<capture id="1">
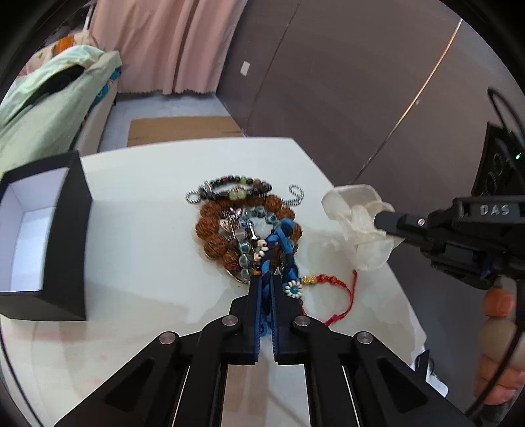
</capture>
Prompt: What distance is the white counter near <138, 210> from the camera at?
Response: 15.8 centimeters

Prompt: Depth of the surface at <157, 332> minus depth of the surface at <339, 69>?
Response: -40.7 centimeters

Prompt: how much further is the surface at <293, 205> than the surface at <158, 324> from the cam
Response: 10.9 centimeters

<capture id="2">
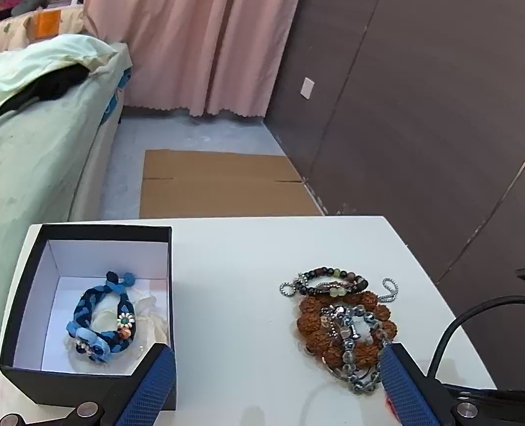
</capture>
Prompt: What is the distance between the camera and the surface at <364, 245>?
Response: 35.3 centimeters

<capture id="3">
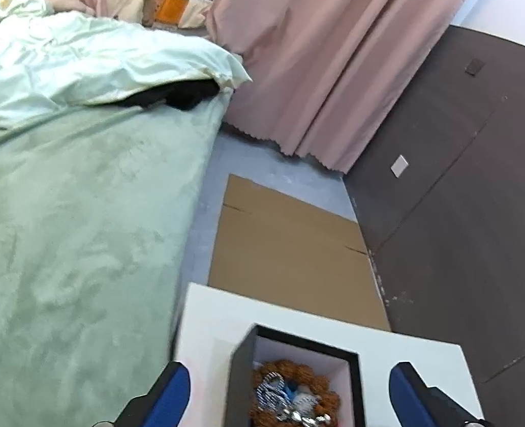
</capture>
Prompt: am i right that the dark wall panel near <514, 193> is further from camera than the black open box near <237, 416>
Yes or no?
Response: yes

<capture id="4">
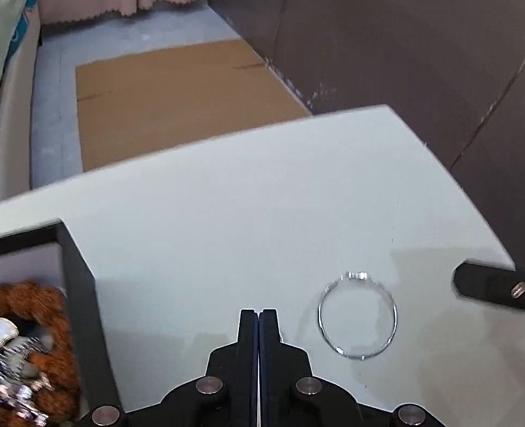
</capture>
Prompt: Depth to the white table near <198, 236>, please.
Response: 19.9 centimeters

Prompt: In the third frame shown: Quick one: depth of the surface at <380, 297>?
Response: 117.1 centimeters

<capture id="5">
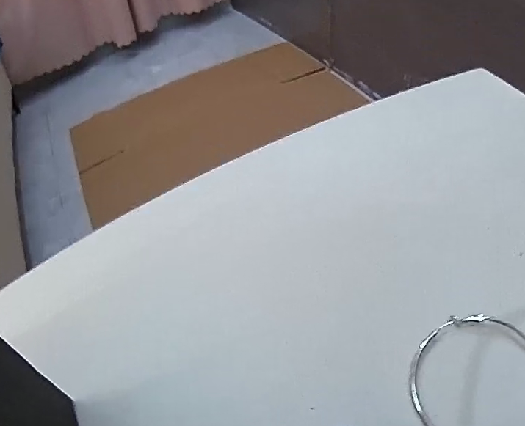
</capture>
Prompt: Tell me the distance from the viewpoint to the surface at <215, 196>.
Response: 22.0 centimeters

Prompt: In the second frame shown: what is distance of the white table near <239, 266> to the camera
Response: 28.3 centimeters

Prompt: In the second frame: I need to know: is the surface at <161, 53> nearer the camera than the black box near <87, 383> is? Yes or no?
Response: no

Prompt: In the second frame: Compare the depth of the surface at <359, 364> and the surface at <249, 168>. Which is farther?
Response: the surface at <249, 168>

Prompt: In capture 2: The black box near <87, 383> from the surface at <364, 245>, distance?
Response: 32.0 centimeters

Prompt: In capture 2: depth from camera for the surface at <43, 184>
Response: 33.7 centimeters

